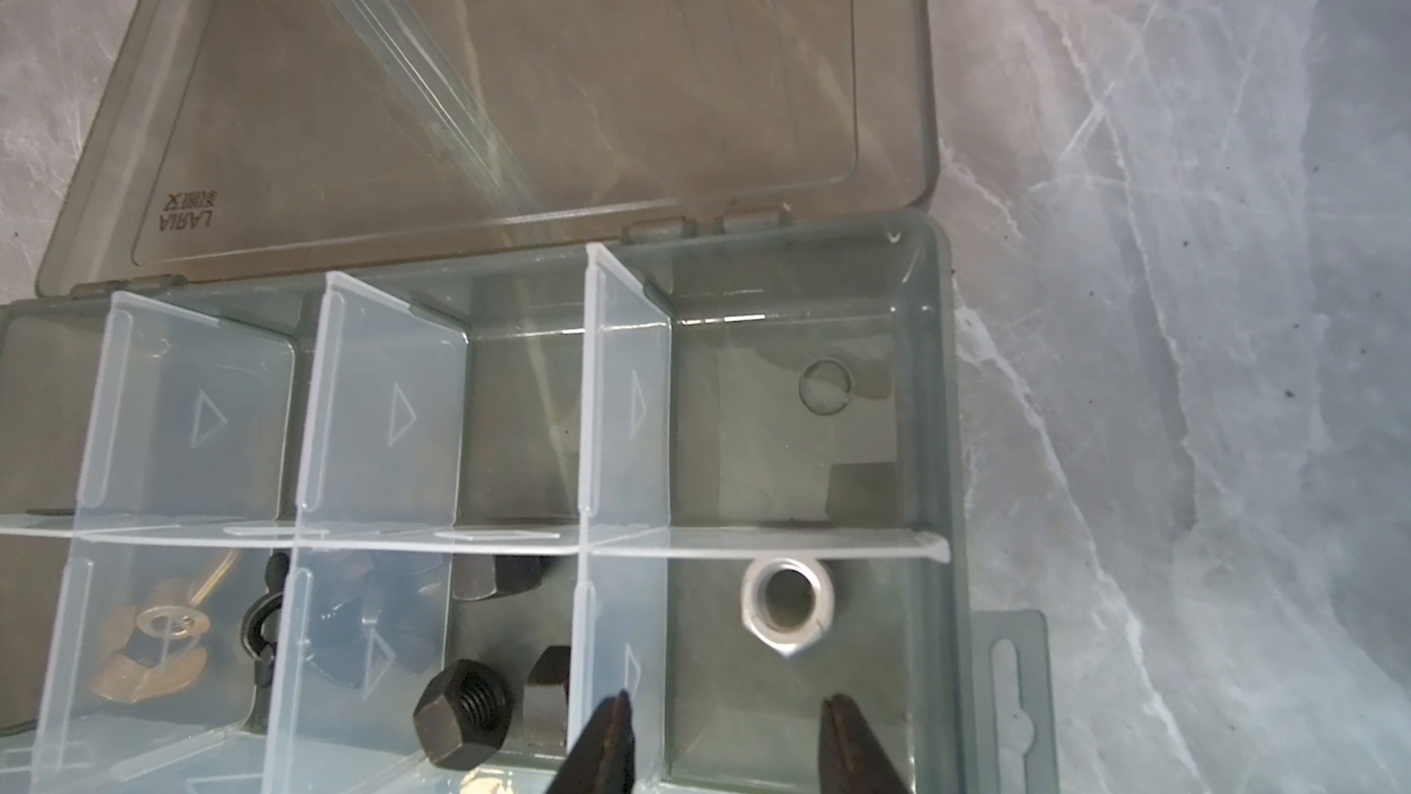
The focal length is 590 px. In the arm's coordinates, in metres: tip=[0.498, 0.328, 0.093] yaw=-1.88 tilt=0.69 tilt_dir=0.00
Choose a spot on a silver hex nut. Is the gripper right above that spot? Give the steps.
Silver hex nut: pixel (789, 606)
Going straight down, the gripper lands at: (775, 644)
Gap right in the picture ≈ 0.003 m
Gap up in the picture ≈ 0.008 m
Picture right, in the arm's axes = (cos(yaw), sin(yaw)) = (cos(-1.88), sin(-1.88)) = (-0.304, -0.953)
Picture up, in the arm's axes = (-sin(yaw), cos(yaw)) = (0.953, -0.304)
Move = gap right × picture right + gap up × picture up = 0.003 × (-0.304, -0.953) + 0.008 × (0.953, -0.304) = (0.007, -0.005) m
Target = tip + move = (0.498, 0.328) + (0.007, -0.005) = (0.505, 0.323) m
Length of the move = √(0.007² + (-0.005)²) = 0.009 m
Lined up (within 0.02 m)? 0.009 < 0.02, so yes
